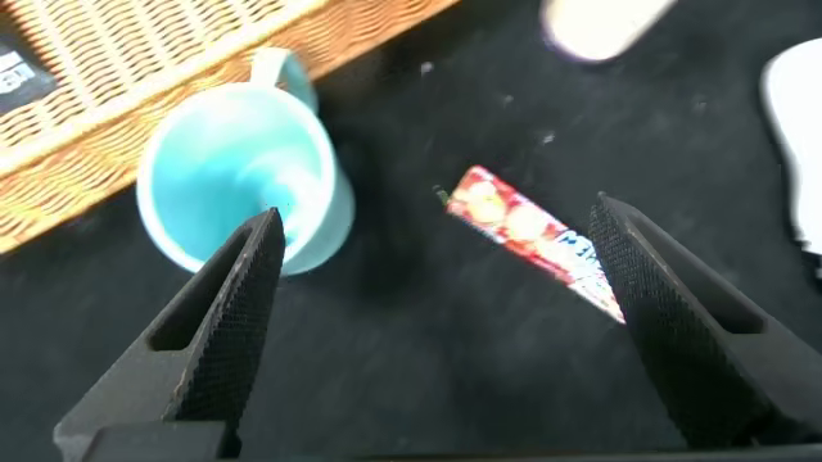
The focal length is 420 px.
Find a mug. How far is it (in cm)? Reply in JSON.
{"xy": [238, 193], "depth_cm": 24.5}
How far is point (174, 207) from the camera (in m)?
0.183
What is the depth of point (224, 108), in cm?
18.1
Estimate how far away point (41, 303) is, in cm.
25.2
